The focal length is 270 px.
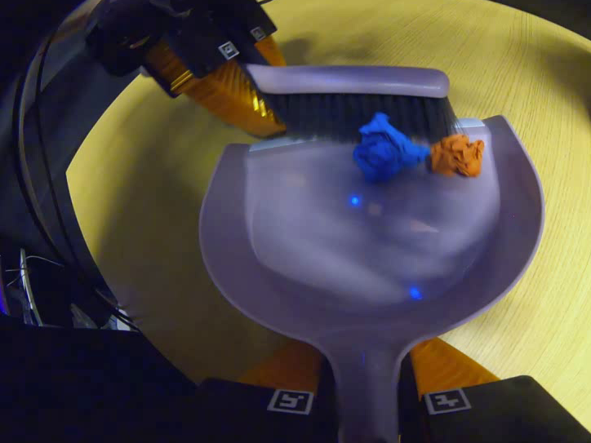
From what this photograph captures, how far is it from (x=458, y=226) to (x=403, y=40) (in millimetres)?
236

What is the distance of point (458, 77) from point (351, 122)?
0.417 ft

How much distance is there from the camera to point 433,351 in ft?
0.306

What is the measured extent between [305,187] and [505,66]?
0.775 feet

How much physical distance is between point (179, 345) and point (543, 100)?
0.406m

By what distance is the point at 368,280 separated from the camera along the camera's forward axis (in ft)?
0.469

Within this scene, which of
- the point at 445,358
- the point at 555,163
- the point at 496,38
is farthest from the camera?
the point at 496,38

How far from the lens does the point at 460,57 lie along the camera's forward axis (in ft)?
0.548

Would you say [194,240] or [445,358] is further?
[194,240]

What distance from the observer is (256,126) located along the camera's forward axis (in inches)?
6.73

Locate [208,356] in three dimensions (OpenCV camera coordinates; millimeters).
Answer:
(-79, 122, 180)

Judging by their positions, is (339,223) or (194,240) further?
(194,240)

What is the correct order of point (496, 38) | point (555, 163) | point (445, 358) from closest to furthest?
1. point (445, 358)
2. point (555, 163)
3. point (496, 38)

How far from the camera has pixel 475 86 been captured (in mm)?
154

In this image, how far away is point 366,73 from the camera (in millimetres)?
131

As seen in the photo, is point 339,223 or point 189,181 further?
point 189,181

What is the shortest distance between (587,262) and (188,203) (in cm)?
32.4

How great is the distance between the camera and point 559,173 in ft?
0.362

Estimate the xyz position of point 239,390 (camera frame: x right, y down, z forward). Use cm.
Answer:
(-2.5, 6.7, 7.4)

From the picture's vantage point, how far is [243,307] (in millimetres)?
128

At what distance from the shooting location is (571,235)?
0.324ft

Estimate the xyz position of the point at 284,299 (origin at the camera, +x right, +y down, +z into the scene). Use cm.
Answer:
(-0.8, 5.2, 14.8)

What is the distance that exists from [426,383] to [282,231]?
0.129 m
